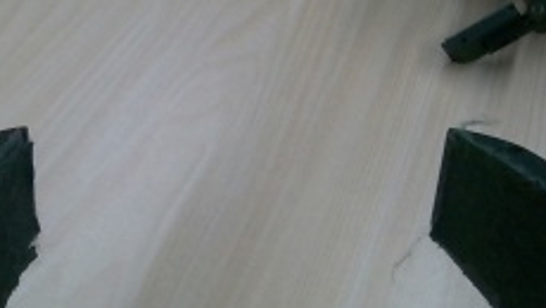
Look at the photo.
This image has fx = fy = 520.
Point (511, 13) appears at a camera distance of 29.3 cm.
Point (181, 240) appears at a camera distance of 23.1 cm.
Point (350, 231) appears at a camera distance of 25.0 cm.
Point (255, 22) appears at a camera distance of 30.9 cm.
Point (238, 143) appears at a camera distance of 26.3 cm.
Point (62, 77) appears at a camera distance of 26.3 cm.
